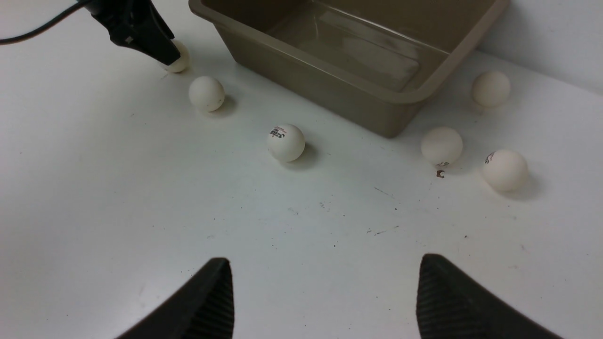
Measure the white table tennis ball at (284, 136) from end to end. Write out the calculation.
Real span ≈ 3.9 cm
Endpoints: (283, 124), (288, 161)
Apparent span = √((288 - 283)² + (161 - 124)²) = 37 px
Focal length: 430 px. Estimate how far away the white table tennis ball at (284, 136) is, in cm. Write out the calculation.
Distance from the camera = focal length · real span / apparent span = 430 · 3.9 / 37 = 45.3 cm
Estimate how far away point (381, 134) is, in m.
0.470
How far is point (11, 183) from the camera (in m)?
0.459
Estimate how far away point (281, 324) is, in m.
0.359
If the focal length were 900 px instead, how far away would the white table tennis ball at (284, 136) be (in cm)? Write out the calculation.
Distance from the camera = focal length · real span / apparent span = 900 · 3.9 / 37 = 94.9 cm
